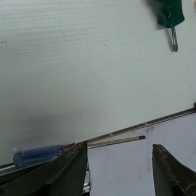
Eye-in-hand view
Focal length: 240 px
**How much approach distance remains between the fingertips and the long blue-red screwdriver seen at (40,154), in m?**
0.065 meters

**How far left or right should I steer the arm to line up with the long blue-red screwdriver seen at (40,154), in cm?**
left by 9.7 centimeters

